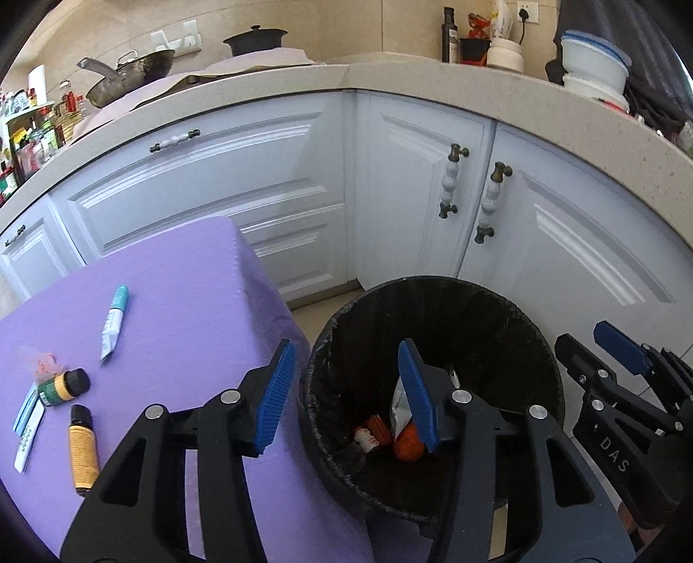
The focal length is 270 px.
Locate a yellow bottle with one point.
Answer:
[82, 448]

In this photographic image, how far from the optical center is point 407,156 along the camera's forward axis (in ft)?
1.469

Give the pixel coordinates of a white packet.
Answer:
[28, 435]

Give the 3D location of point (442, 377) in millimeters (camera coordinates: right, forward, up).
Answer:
(34, 89, -35)

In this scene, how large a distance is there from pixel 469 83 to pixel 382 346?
34.6 centimetres

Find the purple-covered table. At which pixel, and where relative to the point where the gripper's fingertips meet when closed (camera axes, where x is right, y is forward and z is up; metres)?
(182,303), offset (-0.140, 0.064, 0.015)

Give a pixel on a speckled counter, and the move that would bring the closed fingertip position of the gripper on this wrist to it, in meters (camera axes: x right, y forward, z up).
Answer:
(390, 73), offset (0.071, 0.222, 0.388)

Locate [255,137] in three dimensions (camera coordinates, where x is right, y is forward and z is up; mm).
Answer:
(-205, 503, 315)

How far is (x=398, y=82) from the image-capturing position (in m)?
0.348

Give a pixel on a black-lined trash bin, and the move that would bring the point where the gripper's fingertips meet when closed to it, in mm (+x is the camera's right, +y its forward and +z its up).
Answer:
(532, 328), offset (217, 126, -22)

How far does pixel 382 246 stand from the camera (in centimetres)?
66.7

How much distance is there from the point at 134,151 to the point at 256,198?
0.327 m

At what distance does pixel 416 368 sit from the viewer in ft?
0.311

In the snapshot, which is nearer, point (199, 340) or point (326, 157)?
point (199, 340)

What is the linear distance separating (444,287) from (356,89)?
49.8cm

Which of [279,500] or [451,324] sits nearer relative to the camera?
[279,500]

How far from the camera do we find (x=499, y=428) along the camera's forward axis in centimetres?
6.4

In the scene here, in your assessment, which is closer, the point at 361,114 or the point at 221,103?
the point at 221,103

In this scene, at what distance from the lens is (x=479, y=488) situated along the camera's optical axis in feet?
0.135

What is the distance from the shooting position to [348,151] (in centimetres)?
61.9

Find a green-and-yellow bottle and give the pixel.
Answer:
[62,386]

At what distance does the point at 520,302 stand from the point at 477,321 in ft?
0.234

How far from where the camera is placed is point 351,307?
278mm
